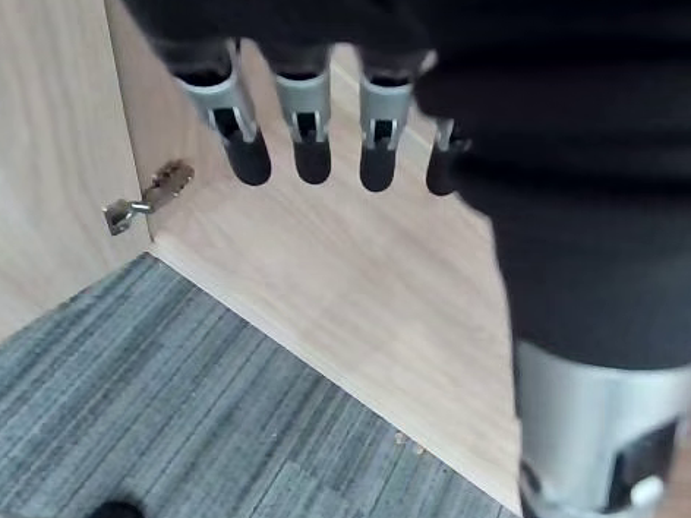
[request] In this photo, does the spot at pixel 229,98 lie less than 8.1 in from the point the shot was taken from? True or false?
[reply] true
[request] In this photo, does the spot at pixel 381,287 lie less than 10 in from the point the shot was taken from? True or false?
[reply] false
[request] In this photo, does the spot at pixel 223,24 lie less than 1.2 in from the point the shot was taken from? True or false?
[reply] false
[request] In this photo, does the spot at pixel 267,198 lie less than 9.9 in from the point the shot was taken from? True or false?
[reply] false
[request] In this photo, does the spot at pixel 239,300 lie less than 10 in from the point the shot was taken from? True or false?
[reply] false
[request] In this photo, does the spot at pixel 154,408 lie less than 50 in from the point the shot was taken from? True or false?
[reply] true
